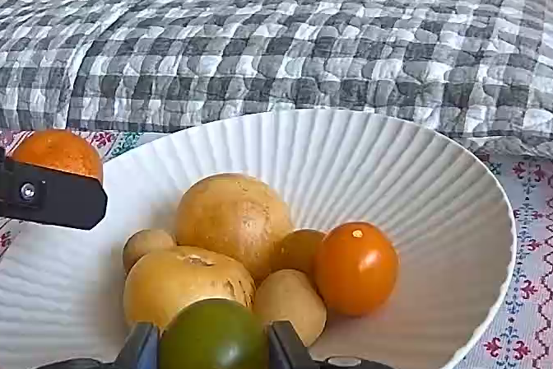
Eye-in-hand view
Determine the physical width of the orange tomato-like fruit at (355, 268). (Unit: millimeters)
30
